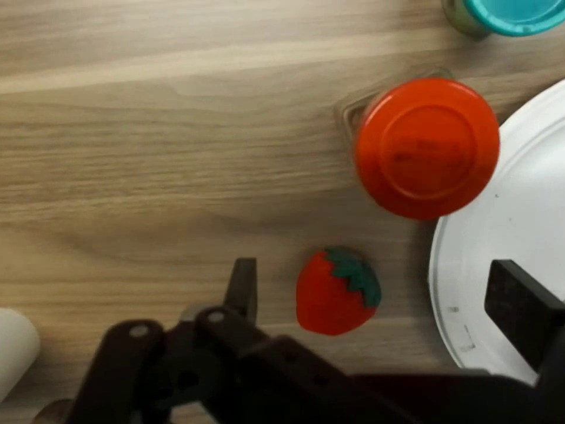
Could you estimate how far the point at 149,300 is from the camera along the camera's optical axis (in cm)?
27.5

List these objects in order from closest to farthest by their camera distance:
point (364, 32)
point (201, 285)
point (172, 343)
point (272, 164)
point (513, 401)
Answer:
point (513, 401), point (172, 343), point (364, 32), point (272, 164), point (201, 285)

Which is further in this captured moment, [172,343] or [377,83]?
[377,83]

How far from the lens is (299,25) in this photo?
0.738 ft

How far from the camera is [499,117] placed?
0.746 ft

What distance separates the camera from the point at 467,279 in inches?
9.54

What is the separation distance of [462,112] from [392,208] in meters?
0.035

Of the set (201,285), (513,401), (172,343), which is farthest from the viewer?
(201,285)

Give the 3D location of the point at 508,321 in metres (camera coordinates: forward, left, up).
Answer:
(0.143, -0.076, -0.037)

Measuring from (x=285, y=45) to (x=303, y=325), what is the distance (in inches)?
5.97

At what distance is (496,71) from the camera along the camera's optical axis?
0.222m

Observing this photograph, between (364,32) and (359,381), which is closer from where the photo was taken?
(359,381)

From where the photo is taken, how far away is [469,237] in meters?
0.233

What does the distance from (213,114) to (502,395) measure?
0.197 meters

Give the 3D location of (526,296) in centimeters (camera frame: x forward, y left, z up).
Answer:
(13.1, -7.5, -2.6)

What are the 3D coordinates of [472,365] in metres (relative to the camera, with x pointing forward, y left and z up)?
(0.246, -0.109, -0.088)

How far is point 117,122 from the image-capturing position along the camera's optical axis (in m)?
0.247

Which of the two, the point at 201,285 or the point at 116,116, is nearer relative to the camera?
the point at 116,116

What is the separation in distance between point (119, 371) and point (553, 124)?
0.217 metres

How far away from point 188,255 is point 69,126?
100 millimetres

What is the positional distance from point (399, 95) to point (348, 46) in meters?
0.110

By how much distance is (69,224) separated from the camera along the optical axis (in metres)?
0.266

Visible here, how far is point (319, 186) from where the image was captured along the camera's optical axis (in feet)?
0.807
